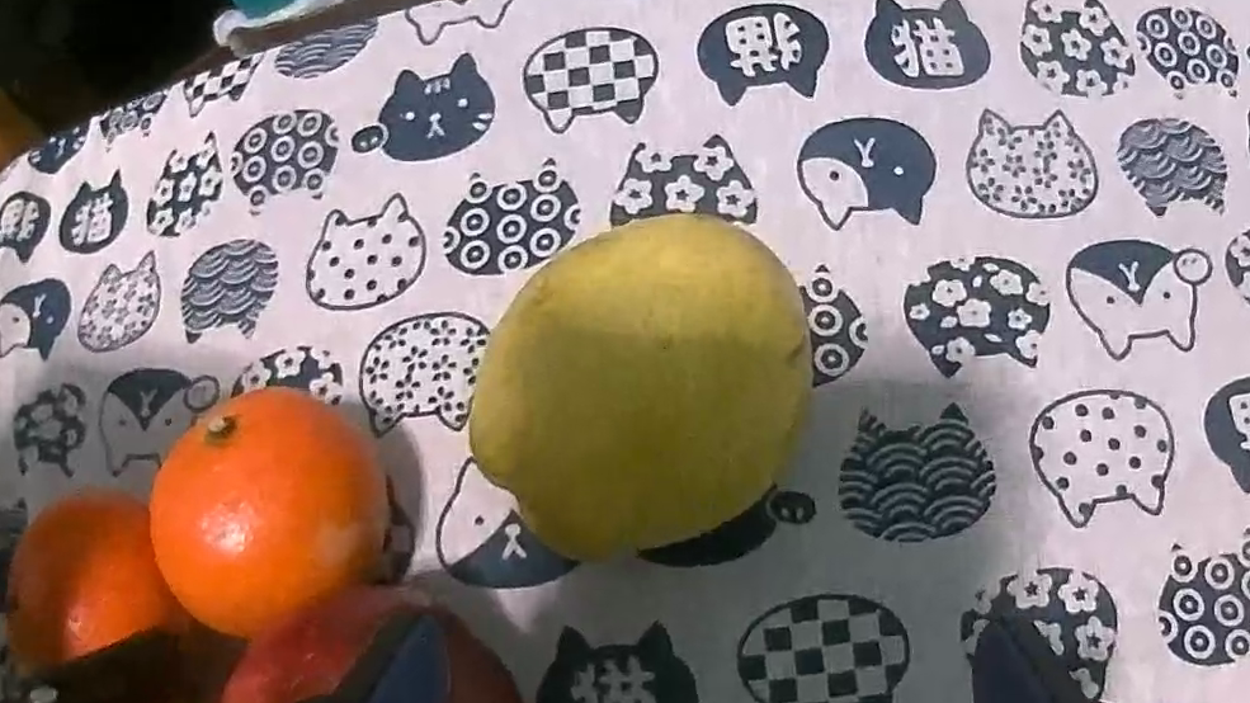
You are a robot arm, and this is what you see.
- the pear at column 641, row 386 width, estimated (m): 0.077
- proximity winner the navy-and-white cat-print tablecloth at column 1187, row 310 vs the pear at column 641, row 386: pear
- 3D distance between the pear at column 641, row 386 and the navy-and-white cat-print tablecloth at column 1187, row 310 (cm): 16.1
